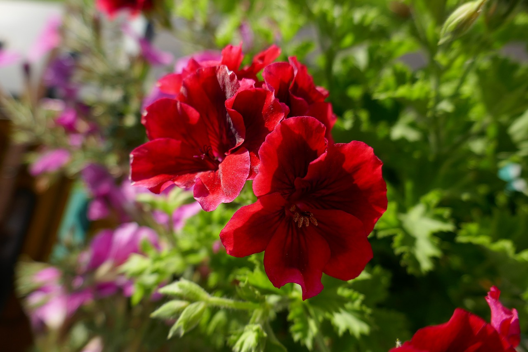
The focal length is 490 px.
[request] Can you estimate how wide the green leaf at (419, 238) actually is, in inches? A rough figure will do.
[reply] 1 in
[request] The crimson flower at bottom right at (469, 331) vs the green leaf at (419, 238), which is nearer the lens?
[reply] the crimson flower at bottom right
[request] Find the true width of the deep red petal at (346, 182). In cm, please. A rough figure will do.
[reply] 2 cm
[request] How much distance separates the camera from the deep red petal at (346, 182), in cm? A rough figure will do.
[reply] 15 cm
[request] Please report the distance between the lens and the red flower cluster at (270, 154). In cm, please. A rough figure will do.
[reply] 14 cm
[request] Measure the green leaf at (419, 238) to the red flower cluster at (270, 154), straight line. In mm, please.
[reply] 98 mm
